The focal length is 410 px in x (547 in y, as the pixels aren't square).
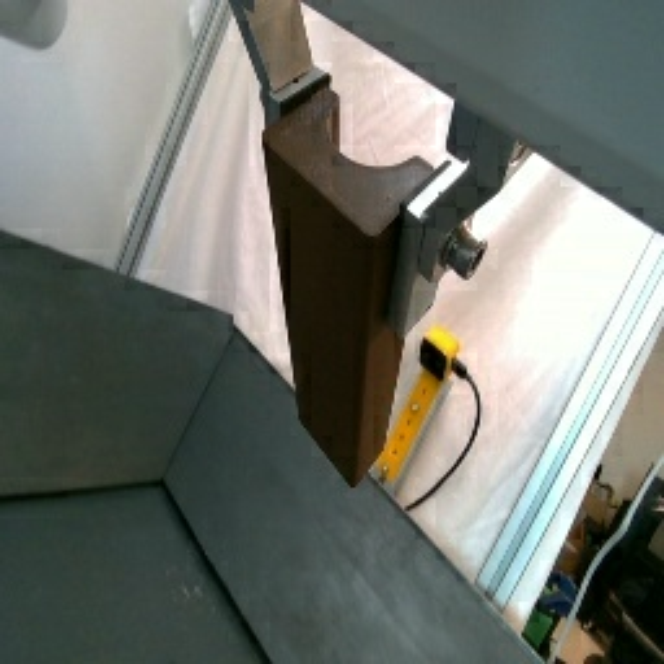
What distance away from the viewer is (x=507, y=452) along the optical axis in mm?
547

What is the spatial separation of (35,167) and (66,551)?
0.680 m

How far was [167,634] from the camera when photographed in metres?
0.393

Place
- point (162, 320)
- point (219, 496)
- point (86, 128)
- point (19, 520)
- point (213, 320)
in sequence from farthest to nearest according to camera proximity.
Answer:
1. point (86, 128)
2. point (213, 320)
3. point (162, 320)
4. point (219, 496)
5. point (19, 520)

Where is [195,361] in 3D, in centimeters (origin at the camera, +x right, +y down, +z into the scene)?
(-19.6, 3.1, 61.9)

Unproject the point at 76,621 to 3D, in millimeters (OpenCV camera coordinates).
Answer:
(-218, 189, 353)

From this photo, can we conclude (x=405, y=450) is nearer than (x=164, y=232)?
Yes

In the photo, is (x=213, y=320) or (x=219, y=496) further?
(x=213, y=320)

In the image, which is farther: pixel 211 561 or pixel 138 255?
pixel 138 255

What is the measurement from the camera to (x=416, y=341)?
638 mm

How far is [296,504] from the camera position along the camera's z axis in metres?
0.521

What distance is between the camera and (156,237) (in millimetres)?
972

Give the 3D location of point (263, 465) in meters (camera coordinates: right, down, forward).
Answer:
(-0.083, 0.133, 0.552)

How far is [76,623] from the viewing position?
0.351 m

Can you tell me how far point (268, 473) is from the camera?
1.789 feet

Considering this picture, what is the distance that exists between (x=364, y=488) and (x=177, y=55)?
0.865m

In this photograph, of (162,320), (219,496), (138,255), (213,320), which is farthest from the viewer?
(138,255)

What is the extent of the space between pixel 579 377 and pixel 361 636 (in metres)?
0.360

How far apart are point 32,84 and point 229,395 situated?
617 mm

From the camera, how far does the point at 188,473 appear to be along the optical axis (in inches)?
21.55

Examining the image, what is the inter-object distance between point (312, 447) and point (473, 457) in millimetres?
227

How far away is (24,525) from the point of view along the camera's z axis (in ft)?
1.284

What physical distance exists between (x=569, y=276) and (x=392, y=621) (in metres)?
0.410
